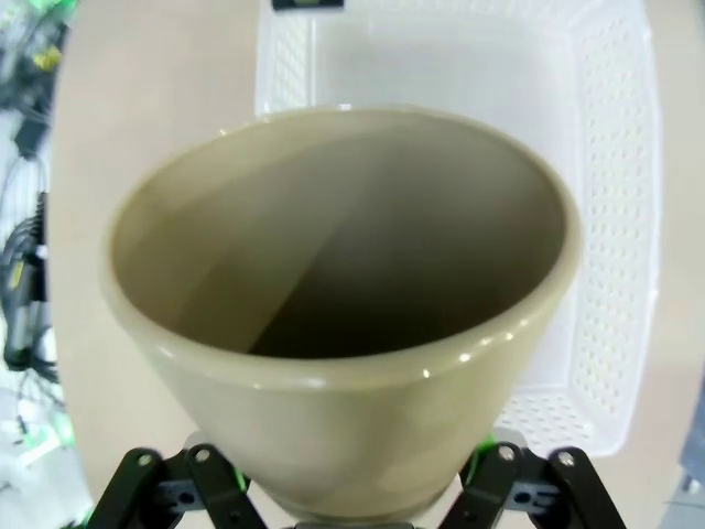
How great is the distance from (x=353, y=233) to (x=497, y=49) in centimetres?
21.3

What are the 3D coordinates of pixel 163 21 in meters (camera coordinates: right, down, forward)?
(-0.155, -0.209, 0.254)

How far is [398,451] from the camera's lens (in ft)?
0.198

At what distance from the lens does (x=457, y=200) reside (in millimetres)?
108

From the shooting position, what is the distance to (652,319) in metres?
0.252

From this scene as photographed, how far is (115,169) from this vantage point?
27.2 centimetres

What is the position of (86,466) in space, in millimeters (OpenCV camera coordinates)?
(-274, 195, 314)

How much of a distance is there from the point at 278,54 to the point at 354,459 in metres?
0.274

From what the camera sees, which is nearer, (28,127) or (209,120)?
(209,120)

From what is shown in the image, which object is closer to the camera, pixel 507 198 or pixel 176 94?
pixel 507 198

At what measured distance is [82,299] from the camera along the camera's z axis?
0.947 ft

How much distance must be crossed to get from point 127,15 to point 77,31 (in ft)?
0.206

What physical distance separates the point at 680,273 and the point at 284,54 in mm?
349

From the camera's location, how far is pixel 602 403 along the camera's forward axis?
0.217m

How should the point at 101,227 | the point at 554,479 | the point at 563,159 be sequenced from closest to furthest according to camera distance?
the point at 554,479, the point at 563,159, the point at 101,227

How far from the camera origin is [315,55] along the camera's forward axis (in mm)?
251

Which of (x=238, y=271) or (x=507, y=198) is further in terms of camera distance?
(x=238, y=271)

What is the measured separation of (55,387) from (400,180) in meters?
0.614

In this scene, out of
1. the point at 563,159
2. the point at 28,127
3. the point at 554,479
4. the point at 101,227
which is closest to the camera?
the point at 554,479

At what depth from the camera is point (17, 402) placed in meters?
0.458

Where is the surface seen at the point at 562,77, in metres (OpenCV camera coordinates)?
(0.152, -0.145, 0.237)

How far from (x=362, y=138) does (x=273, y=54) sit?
0.194m

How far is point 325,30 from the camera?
0.248 meters
